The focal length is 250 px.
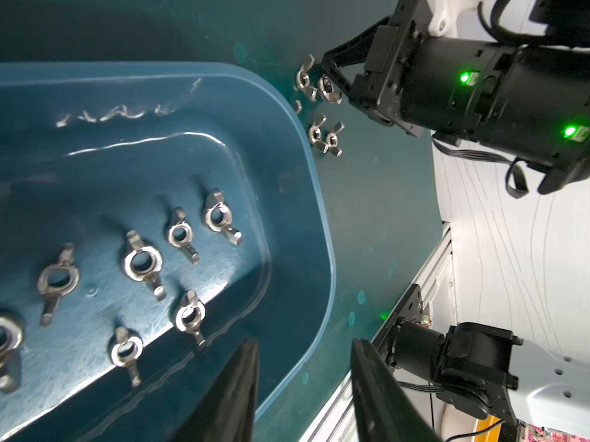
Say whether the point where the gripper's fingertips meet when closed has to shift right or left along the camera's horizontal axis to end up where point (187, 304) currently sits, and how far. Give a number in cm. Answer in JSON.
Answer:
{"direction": "left", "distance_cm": 7.4}

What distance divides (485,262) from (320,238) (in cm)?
52.7

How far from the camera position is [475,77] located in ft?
0.449

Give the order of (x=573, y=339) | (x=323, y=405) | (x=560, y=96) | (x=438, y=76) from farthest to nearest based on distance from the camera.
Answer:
(x=573, y=339) > (x=323, y=405) > (x=438, y=76) > (x=560, y=96)

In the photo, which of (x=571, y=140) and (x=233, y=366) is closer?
(x=233, y=366)

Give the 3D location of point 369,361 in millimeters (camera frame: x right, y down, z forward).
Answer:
(24, 42, 80)

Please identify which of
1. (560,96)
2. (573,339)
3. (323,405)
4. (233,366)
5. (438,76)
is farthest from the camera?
(573,339)

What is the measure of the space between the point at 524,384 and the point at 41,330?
39.4 centimetres

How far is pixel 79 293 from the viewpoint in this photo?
0.133 meters

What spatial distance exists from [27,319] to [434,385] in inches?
15.65

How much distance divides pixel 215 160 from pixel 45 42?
0.299 feet

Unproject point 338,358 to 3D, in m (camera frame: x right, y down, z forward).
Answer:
(0.051, 0.148, 0.286)

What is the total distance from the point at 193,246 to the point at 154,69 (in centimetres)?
10.2

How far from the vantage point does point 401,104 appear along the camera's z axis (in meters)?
0.170

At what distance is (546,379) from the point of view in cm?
24.2

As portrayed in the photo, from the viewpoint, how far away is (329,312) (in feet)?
0.566

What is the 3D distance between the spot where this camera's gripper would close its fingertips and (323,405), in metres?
0.226

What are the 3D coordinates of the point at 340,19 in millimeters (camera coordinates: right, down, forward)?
(49, -203, 258)

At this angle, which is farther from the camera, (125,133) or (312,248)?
(312,248)

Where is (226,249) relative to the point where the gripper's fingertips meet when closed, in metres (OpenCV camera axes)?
(-0.055, -0.029, 0.088)

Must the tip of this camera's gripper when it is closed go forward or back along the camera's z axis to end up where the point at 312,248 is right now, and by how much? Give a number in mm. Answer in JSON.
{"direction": "forward", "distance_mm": 81}

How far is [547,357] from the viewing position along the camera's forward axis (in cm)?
25.6

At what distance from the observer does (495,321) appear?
0.544 metres

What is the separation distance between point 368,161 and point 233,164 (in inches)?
7.44

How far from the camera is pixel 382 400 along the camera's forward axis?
66 millimetres

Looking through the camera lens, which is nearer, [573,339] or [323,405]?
[323,405]

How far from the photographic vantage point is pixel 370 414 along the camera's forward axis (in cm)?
7.3
